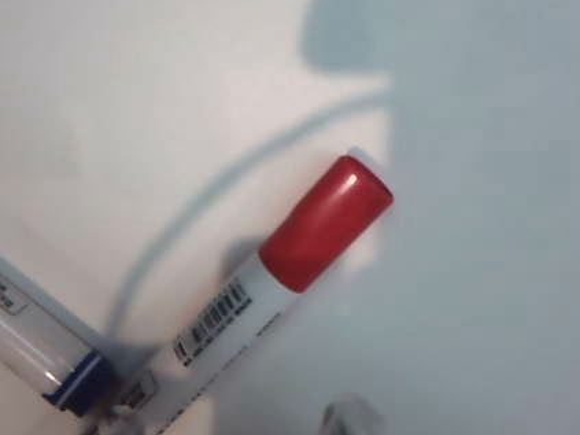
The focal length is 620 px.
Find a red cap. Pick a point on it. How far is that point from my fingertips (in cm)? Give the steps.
Where the fingertips would meet: pixel (234, 413), depth ≈ 9.6 cm
Red cap: pixel (347, 196), depth ≈ 13.6 cm
Ahead = object depth - fingertip depth = 13.6 - 9.6 = 4.0 cm
Right of the fingertips ≈ 2.1 cm
Down from the fingertips ≈ -3.1 cm
Distance = √(ahead² + right² + down²) = √(4.0² + 2.1² + (-3.1)²) = 5.5 cm
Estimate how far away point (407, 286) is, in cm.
15.1
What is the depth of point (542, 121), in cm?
14.1
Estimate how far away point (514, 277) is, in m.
0.148
